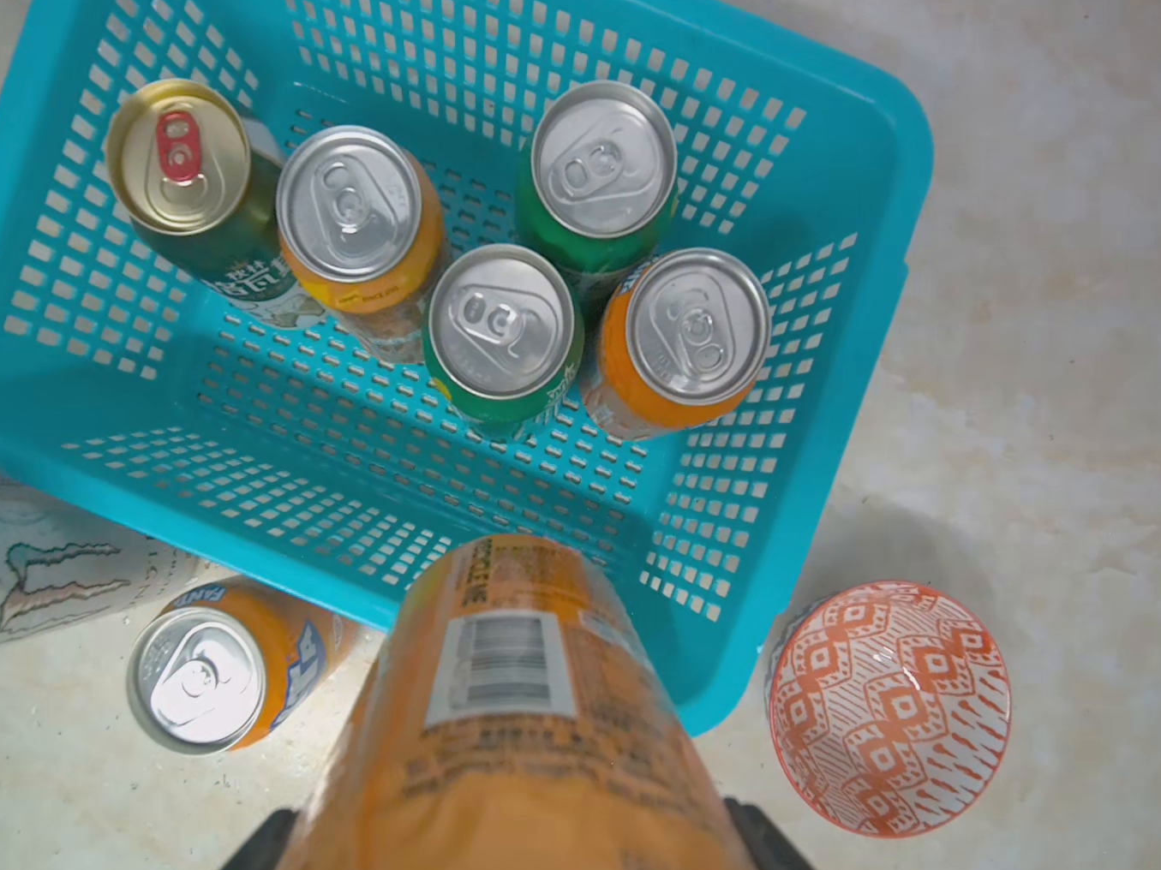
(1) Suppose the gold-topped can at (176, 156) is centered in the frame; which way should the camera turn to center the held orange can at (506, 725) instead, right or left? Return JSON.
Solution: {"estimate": "right"}
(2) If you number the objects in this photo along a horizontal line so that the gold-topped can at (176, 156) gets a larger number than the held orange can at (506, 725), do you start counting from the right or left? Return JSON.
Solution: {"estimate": "right"}
